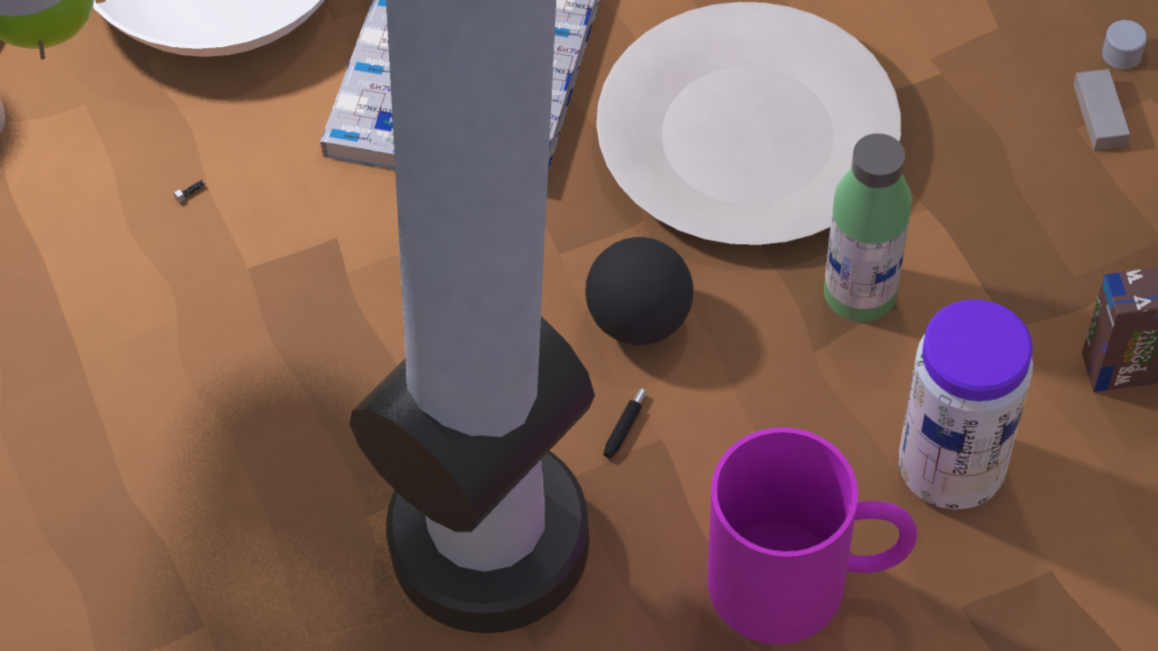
The plug at (624, 424) — depth? Answer in a sentence. Answer: I'd estimate 143 cm.
what is distance of the ball at (639, 290) to the camera
Tell me briefly. Answer: 142 cm or so.
What's the range from the camera to the bolt at (188, 191)? Answer in a sentence. Answer: The depth is 154 cm.
the depth at pixel (974, 273)? Tell me briefly. Answer: 149 cm or so.
how far away is the bottle at (868, 231) from the camera in this shot
Tell me briefly. Answer: Roughly 139 cm from the viewpoint.
